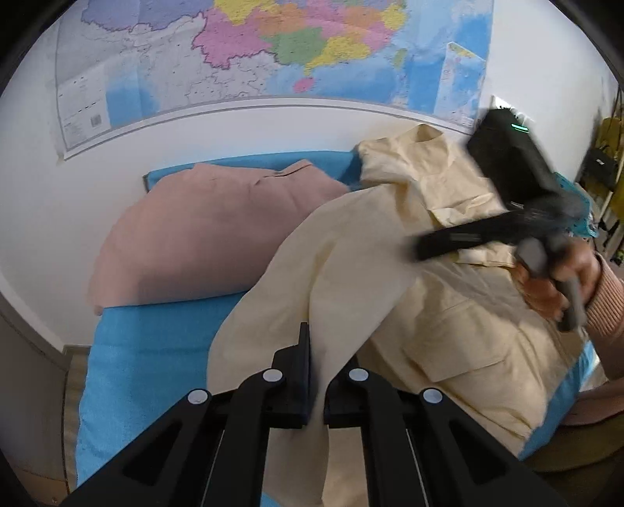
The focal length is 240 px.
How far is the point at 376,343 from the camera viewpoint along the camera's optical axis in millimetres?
196

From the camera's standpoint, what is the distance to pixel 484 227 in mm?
112

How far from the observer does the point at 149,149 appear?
32.0 centimetres

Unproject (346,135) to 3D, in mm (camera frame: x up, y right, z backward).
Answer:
(239, 63, -397)

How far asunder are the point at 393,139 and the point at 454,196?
0.162 metres

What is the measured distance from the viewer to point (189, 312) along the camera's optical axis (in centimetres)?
20.9

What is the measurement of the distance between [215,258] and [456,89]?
0.543 meters

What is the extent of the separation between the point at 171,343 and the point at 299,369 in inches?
6.40

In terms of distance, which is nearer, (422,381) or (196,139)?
(422,381)

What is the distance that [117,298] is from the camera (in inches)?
7.66

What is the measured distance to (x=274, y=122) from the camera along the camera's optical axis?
13.96 inches

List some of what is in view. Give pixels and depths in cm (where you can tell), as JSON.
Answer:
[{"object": "wall map", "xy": [273, 51]}, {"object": "blue table cover", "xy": [156, 351], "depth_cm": 17.5}, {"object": "cream jacket", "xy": [460, 312], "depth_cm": 20.2}, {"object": "folded pink garment", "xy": [211, 242], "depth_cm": 22.2}]

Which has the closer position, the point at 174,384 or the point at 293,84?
the point at 174,384

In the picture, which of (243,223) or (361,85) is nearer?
(243,223)

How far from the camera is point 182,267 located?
20.8 centimetres

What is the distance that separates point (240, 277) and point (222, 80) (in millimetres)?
312

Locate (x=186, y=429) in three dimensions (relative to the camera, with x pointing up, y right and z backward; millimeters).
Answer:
(-46, -35, -48)

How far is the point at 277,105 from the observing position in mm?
332
